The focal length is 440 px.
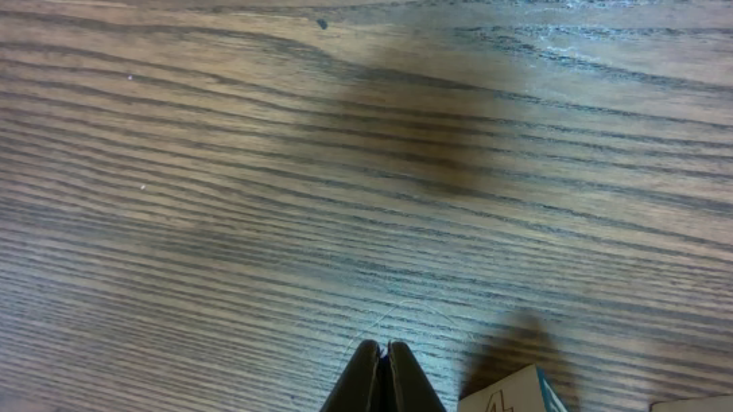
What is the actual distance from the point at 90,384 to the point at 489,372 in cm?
16.2

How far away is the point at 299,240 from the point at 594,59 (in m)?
0.104

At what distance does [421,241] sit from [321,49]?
6.7 centimetres

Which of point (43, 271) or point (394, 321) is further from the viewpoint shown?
point (43, 271)

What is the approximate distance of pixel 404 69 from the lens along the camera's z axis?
5.04 inches

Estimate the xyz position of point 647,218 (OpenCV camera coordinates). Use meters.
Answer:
(0.081, 0.004, 0.122)

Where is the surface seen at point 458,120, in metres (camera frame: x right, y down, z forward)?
(0.027, -0.025, 0.128)

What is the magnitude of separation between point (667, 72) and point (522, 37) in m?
0.039

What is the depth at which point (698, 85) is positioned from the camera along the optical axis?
112mm

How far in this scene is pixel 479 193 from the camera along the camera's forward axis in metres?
0.131

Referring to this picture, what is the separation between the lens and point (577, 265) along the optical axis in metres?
0.130

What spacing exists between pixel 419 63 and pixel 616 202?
0.070m

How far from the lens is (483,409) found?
0.135 metres

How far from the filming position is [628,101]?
116 millimetres

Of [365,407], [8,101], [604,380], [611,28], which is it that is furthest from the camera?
[8,101]

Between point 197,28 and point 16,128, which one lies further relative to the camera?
point 16,128

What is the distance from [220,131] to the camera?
0.145 m

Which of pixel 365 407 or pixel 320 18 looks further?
pixel 320 18

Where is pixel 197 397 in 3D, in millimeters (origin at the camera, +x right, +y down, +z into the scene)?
(-67, 76, 174)

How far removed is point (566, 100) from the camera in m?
0.120

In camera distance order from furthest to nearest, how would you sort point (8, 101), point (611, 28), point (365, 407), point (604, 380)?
point (8, 101)
point (604, 380)
point (611, 28)
point (365, 407)

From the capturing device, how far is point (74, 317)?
178 mm

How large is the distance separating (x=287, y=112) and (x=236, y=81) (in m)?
0.019
